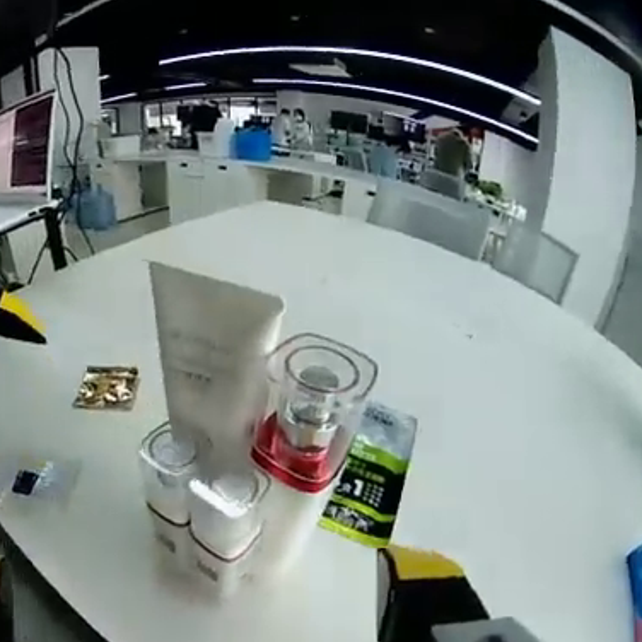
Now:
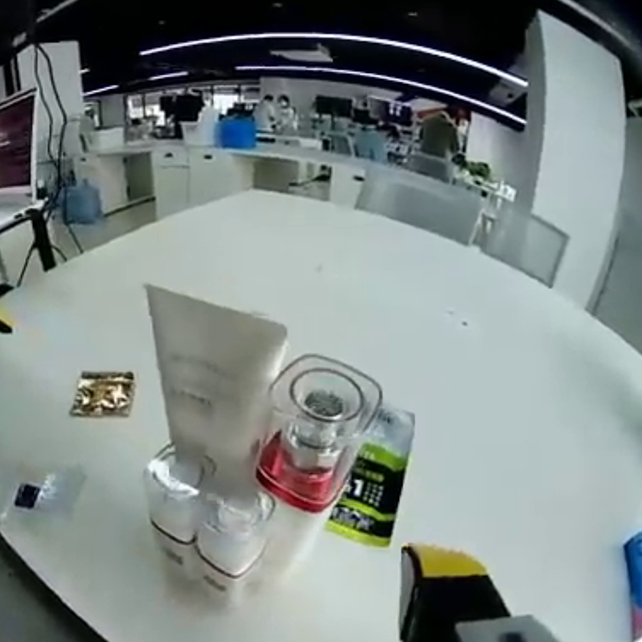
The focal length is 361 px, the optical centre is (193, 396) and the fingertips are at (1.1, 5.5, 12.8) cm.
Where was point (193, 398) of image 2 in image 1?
[191, 376]
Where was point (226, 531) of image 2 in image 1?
[220, 508]
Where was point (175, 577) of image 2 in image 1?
[167, 566]
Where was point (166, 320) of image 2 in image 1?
[167, 296]
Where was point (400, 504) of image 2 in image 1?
[400, 506]
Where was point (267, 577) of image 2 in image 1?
[261, 568]
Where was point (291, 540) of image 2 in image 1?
[286, 526]
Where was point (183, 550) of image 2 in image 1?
[177, 534]
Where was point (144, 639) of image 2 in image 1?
[136, 631]
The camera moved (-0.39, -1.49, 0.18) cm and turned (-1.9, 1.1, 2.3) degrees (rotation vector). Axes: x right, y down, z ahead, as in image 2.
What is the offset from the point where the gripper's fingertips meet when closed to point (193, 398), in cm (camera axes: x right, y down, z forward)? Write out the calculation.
Same point in image 1: (191, 376)
Lens distortion: small
With the camera's turn undone = (191, 376) rotated by (1.9, -1.1, -2.3) degrees = (183, 364)
Parallax in y = 364 − 398 = -34 px
Pixels from centre = 364 − 396 = -32 px
Depth = (focal length × move down − pixels from centre × move ahead) ÷ parallax = (361 × (-1.49) − (-32) × 0.18) ÷ (-34) = (-537.89 − (-5.76)) ÷ (-34) = -532.13 ÷ (-34) = 15.7 cm
Right of the camera = (x − centre x) × depth ÷ focal length = (193 − 193) × 15.7 ÷ 361 = 0.0 cm
Down from the camera = (y − centre y) × depth ÷ focal length = (398 − 396) × 15.7 ÷ 361 = 0.1 cm
From the fingertips = (right, down, depth) − fingertips = (0.0, 0.1, 15.7) − (1.1, 5.5, 12.8) = (-1.1, -5.4, 2.9) cm
Between the fingers? no
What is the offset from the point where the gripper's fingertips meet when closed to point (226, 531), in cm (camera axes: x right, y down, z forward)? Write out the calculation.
Same point in image 1: (220, 508)
Lens distortion: too large to triangulate
Depth ≈ 13.8 cm
Right of the camera ≈ 1.3 cm
Down from the camera ≈ 5.5 cm
From the fingertips = (right, down, depth) − fingertips = (1.3, 5.5, 13.8) − (1.1, 5.5, 12.8) = (0.2, 0.0, 1.0) cm
Between the fingers? maybe
